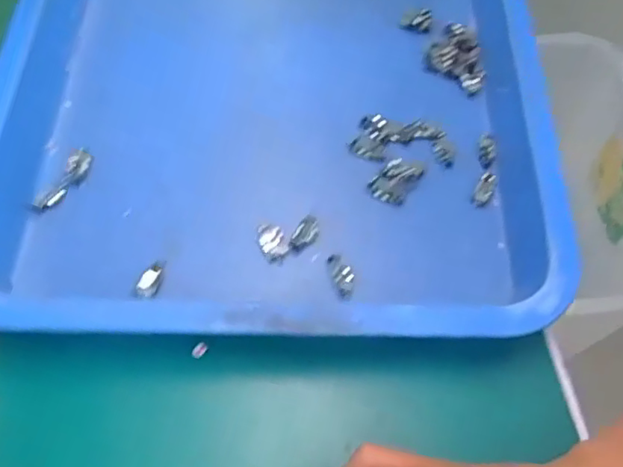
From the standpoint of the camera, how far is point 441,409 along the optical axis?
1.167 feet

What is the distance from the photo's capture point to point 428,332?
294 millimetres

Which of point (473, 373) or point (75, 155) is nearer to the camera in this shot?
point (473, 373)

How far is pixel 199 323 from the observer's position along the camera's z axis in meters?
0.296

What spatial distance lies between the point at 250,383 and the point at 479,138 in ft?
0.712

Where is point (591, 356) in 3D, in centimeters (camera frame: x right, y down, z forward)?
(56.1, 24.5, 114.6)

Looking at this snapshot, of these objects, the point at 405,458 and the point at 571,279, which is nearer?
the point at 405,458

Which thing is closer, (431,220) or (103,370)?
(103,370)

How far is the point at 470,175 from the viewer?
382 mm

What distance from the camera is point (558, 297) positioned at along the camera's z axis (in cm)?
30.1

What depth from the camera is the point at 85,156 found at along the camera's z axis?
1.267ft

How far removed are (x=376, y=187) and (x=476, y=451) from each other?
17.4 centimetres

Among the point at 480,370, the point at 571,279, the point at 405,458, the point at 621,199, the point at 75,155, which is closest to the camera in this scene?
the point at 405,458

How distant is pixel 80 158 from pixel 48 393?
0.148 meters

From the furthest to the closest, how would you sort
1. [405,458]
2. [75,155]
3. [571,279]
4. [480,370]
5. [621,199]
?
[621,199], [75,155], [480,370], [571,279], [405,458]

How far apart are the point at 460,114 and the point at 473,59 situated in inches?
1.79

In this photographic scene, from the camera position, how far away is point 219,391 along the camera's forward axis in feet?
1.155

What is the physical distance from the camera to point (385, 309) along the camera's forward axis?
11.75 inches

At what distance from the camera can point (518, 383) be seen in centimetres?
34.3

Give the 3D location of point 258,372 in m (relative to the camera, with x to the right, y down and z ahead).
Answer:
(-0.031, 0.084, 0.356)

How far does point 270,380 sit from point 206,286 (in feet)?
0.229

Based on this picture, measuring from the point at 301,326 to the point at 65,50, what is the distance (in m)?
0.282

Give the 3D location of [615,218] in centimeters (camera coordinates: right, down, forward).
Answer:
(48.8, -2.3, 93.3)
